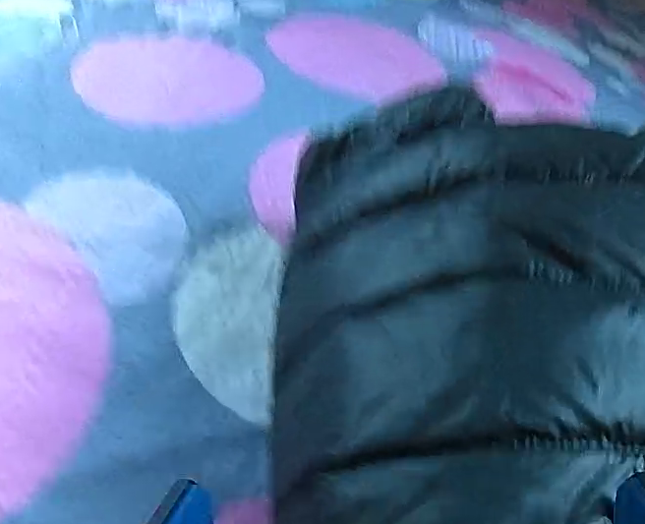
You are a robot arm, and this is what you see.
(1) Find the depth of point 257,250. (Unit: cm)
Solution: Approximately 27.4cm
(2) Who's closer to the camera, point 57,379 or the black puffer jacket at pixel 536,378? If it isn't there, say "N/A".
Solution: The black puffer jacket at pixel 536,378
